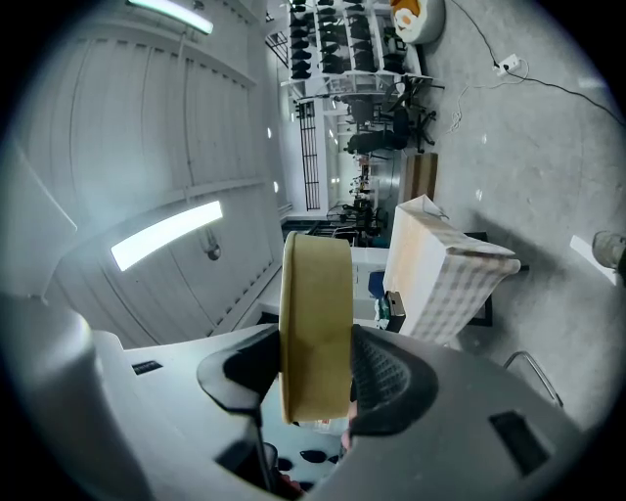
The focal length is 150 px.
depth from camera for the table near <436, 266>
Its depth is about 551 millimetres.
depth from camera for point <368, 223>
Its depth is about 5455 millimetres.
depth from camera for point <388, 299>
Its depth is about 990 millimetres.
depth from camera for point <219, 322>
Its depth is about 2403 millimetres.
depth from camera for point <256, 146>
Its depth is about 2940 millimetres.
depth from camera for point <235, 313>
Its depth is about 2669 millimetres.
